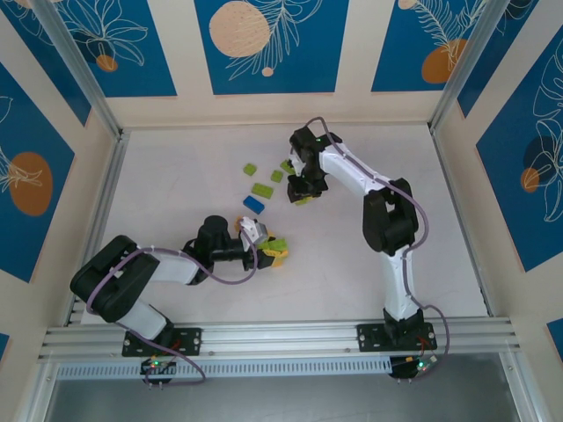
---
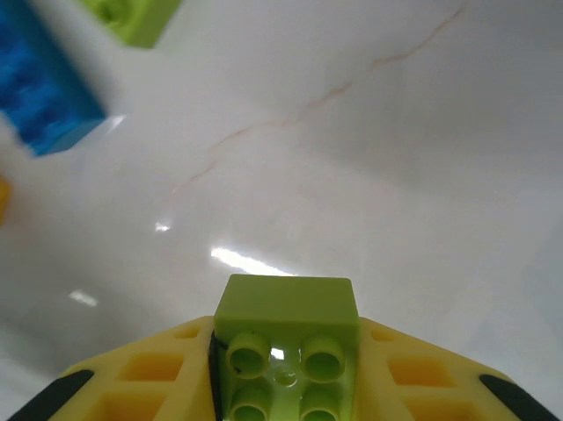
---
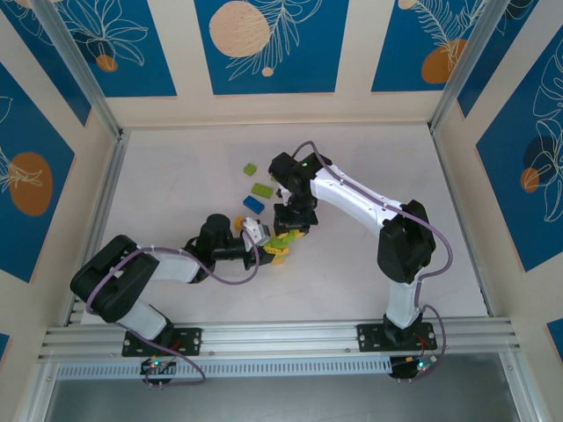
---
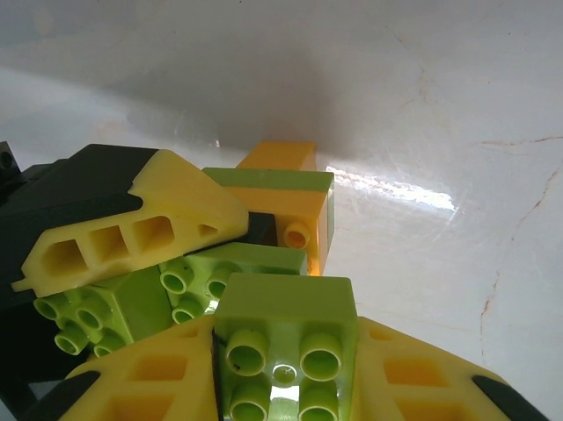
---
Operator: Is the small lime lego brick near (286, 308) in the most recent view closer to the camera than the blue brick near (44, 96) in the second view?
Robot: Yes.
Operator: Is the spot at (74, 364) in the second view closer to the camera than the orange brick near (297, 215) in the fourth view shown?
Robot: No.
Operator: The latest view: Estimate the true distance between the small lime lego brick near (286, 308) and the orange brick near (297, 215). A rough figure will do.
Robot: 5 cm.
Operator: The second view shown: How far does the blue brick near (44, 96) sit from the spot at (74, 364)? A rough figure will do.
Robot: 17 cm.
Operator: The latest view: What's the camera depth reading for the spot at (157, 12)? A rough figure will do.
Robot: 17 cm.
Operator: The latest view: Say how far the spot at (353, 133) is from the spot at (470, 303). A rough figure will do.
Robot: 13 cm.
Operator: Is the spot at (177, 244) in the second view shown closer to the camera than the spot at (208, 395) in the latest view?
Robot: No.
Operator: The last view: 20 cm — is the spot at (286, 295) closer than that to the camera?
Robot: Yes.
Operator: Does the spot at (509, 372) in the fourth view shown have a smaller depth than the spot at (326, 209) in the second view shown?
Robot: No.
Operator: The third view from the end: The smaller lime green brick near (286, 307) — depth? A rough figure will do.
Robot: 8 cm.
